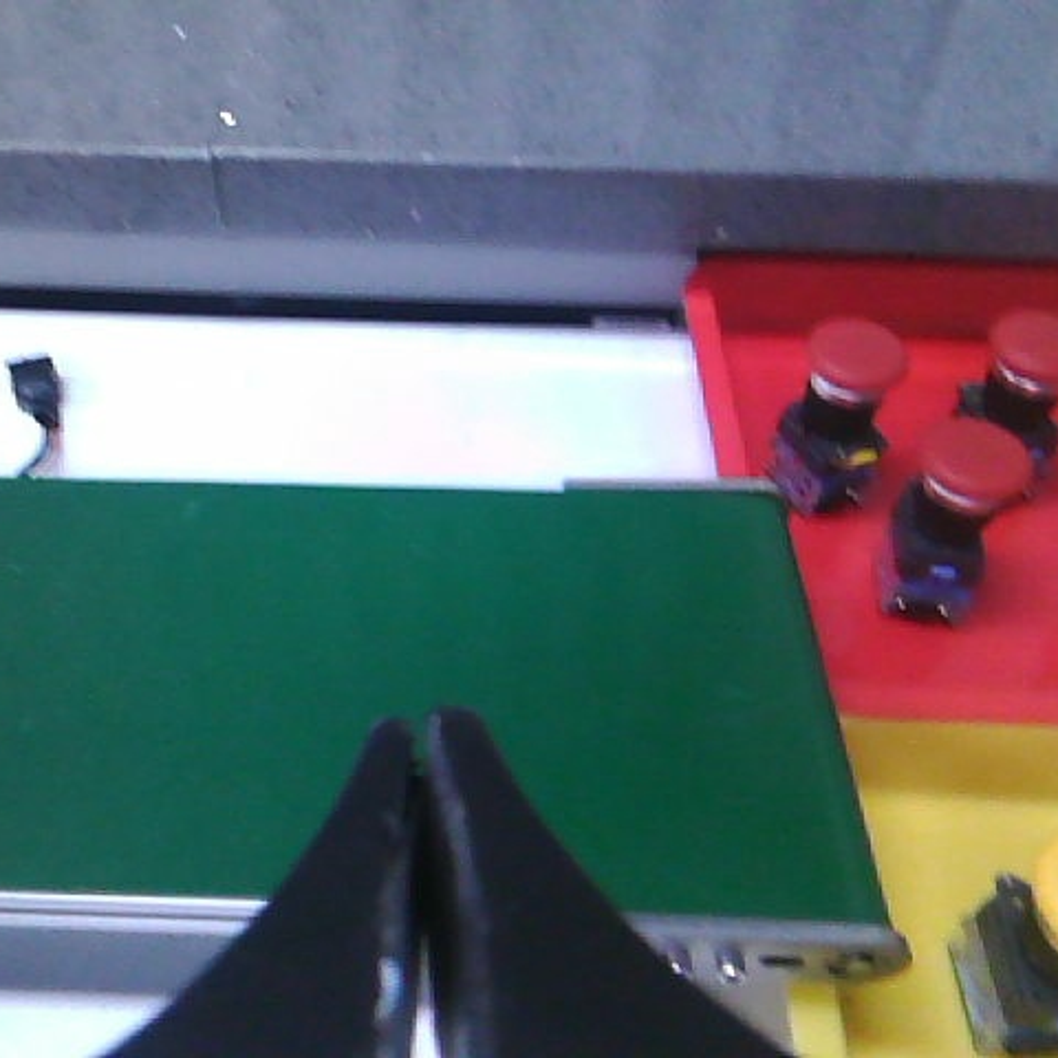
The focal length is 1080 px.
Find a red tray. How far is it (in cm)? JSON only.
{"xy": [1012, 662], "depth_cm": 41.2}
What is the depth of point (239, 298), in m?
0.575
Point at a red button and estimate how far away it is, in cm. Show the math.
Pixel: (856, 353)
Edge pixels: (810, 335), (903, 375)
Size in the image = sqrt((903 - 810)**2 + (375 - 335)**2) = 101 px
Physical size ~ 3.7 cm
Depth = focal length * physical size / size in the image = 1080 * 3.7 / 101 = 39.6 cm
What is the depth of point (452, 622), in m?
0.350
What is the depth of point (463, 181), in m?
0.487
